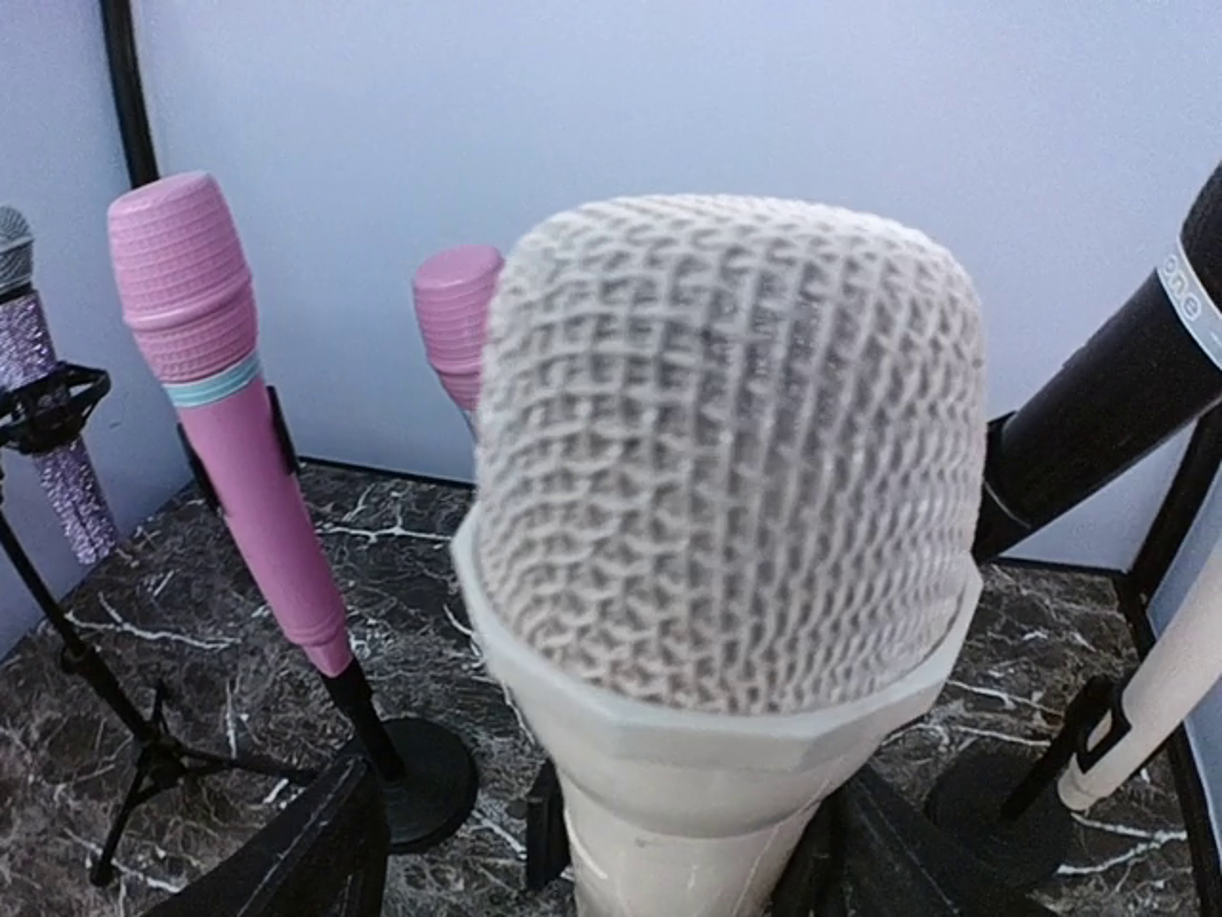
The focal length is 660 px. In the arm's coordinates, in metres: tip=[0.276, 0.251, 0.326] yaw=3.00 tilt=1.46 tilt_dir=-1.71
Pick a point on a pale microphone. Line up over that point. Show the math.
Pale microphone: pixel (718, 577)
Spot straight below the gripper: (595, 792)
Offset right in the image ≈ 0.012 m
Offset up in the image ≈ -0.015 m (as if seen from straight overhead; perspective puts the point's pixel above the landing spot)
Image right, in the arm's axes = (cos(yaw), sin(yaw)) = (cos(3.00), sin(3.00)) = (-0.990, 0.141)
Image up, in the arm's axes = (-sin(yaw), cos(yaw)) = (-0.141, -0.990)
Move = offset right × image right + offset up × image up = 0.012 × (-0.990, 0.141) + (-0.015) × (-0.141, -0.990) = (-0.010, 0.017) m
New position = tip + move = (0.276, 0.251) + (-0.010, 0.017) = (0.266, 0.268) m
Distance to move = √((-0.010)² + 0.017²) = 0.01972 m
Already lined up (within 0.02 m)? 0.01972 < 0.02, so yes
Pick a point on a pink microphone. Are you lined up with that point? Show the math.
Pink microphone: pixel (176, 249)
Spot straight below the gripper: (595, 792)
Offset right in the image ≈ -0.117 m
Offset up in the image ≈ 0.112 m
Image right, in the arm's axes = (cos(yaw), sin(yaw)) = (cos(3.00), sin(3.00)) = (-0.990, 0.141)
Image up, in the arm's axes = (-sin(yaw), cos(yaw)) = (-0.141, -0.990)
Move = offset right × image right + offset up × image up = -0.117 × (-0.990, 0.141) + 0.112 × (-0.141, -0.990) = (0.100, -0.127) m
New position = tip + move = (0.276, 0.251) + (0.100, -0.127) = (0.376, 0.124) m
Distance to move = √(0.100² + (-0.127)²) = 0.162 m
Lined up (within 0.02 m)? 0.162 ≥ 0.02, so no
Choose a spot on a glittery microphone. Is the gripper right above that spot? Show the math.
Glittery microphone: pixel (27, 352)
Spot straight below the gripper: (595, 792)
Offset right in the image ≈ -0.336 m
Offset up in the image ≈ 0.223 m
Image right, in the arm's axes = (cos(yaw), sin(yaw)) = (cos(3.00), sin(3.00)) = (-0.990, 0.141)
Image up, in the arm's axes = (-sin(yaw), cos(yaw)) = (-0.141, -0.990)
Move = offset right × image right + offset up × image up = -0.336 × (-0.990, 0.141) + 0.223 × (-0.141, -0.990) = (0.301, -0.268) m
New position = tip + move = (0.276, 0.251) + (0.301, -0.268) = (0.577, -0.017) m
Distance to move = √(0.301² + (-0.268)²) = 0.403 m
Lined up (within 0.02 m)? 0.403 ≥ 0.02, so no
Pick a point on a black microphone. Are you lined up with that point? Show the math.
Black microphone: pixel (1142, 377)
Spot straight below the gripper: (595, 792)
Offset right in the image ≈ 0.128 m
Offset up in the image ≈ 0.054 m
Image right, in the arm's axes = (cos(yaw), sin(yaw)) = (cos(3.00), sin(3.00)) = (-0.990, 0.141)
Image up, in the arm's axes = (-sin(yaw), cos(yaw)) = (-0.141, -0.990)
Move = offset right × image right + offset up × image up = 0.128 × (-0.990, 0.141) + 0.054 × (-0.141, -0.990) = (-0.134, -0.035) m
New position = tip + move = (0.276, 0.251) + (-0.134, -0.035) = (0.142, 0.216) m
Distance to move = √((-0.134)² + (-0.035)²) = 0.138 m
Lined up (within 0.02 m)? 0.138 ≥ 0.02, so no
